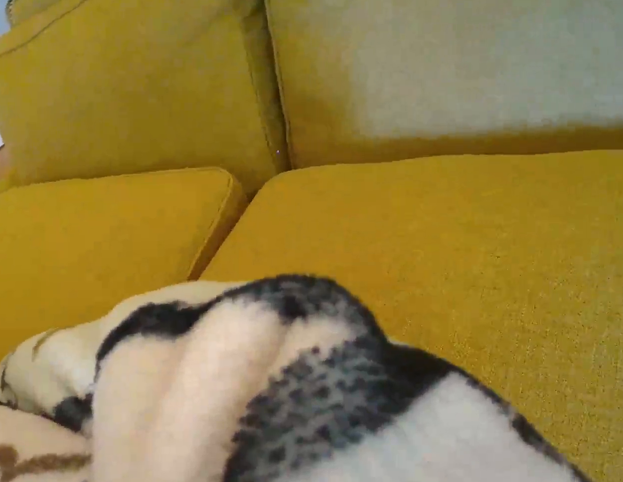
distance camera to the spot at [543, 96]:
20in
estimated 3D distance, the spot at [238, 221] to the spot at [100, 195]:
10in
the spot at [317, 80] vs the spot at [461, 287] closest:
The spot at [461, 287]
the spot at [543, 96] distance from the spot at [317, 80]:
10in
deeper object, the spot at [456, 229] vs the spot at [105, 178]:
The spot at [105, 178]
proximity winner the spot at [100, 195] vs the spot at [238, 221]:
The spot at [238, 221]
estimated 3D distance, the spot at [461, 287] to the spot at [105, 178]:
22in
